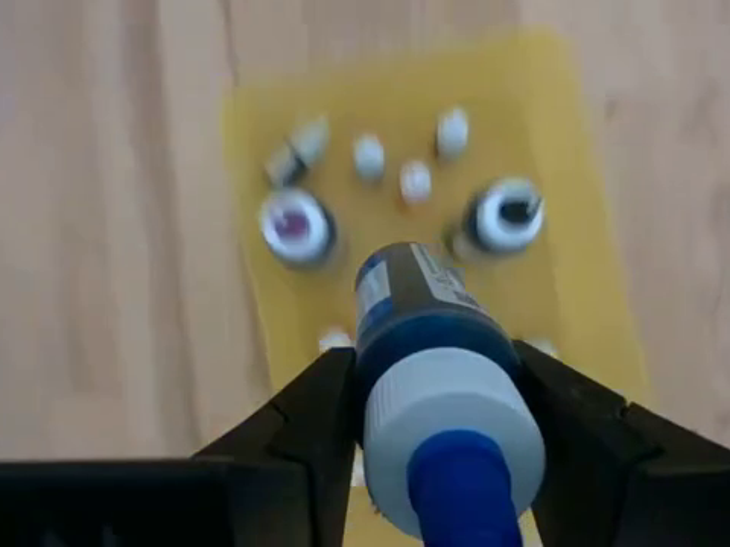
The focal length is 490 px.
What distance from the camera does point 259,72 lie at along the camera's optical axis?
33.0 centimetres

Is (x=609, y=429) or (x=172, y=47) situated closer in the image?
(x=609, y=429)

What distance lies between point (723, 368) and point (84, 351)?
41.3 centimetres

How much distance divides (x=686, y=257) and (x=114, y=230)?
1.230 ft

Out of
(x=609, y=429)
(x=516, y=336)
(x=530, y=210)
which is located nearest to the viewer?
(x=609, y=429)

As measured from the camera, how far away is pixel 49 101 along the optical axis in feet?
1.092

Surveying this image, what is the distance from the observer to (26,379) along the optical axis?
319mm

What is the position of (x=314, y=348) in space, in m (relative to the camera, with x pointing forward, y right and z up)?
(0.315, -0.032, -0.048)

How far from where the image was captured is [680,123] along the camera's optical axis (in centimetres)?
31.9

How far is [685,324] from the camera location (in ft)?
1.018

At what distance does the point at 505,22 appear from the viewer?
32.7 cm

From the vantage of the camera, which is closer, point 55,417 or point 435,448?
point 435,448

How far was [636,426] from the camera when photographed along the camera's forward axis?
6.5cm

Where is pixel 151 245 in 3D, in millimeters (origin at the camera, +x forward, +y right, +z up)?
(323, -138, 18)

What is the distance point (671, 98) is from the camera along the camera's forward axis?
0.320m

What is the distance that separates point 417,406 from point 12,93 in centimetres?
38.4

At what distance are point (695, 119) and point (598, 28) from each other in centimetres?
9.0

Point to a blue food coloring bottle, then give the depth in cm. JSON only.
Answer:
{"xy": [429, 342], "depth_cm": 8.8}
